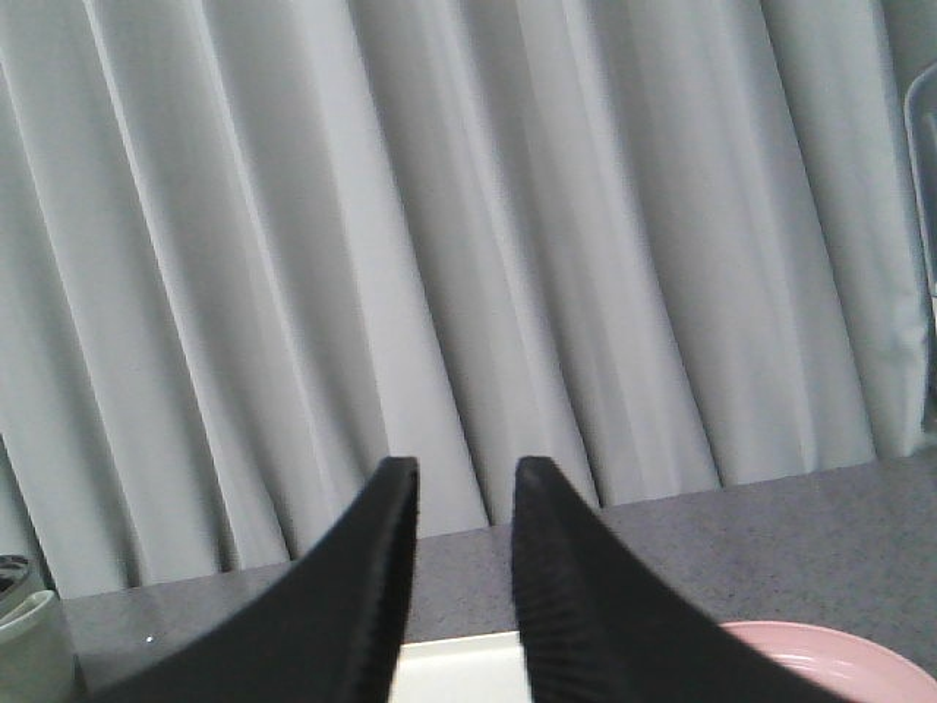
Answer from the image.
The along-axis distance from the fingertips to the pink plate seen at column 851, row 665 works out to 217 millimeters.
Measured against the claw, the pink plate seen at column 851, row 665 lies right.
